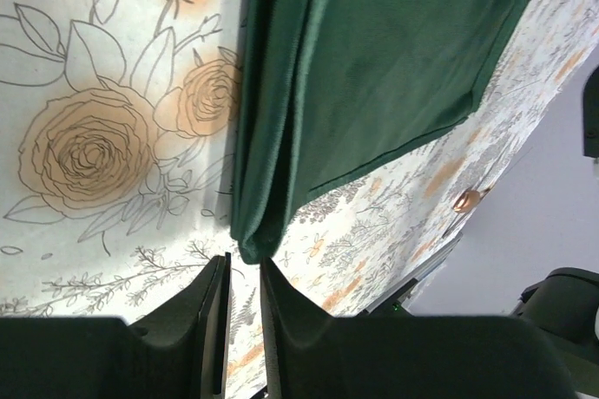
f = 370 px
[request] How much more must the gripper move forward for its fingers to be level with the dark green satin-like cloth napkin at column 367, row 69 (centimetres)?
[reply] Roughly 6.9 centimetres.
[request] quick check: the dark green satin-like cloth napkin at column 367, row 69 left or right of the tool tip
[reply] Pretty sure it's right.
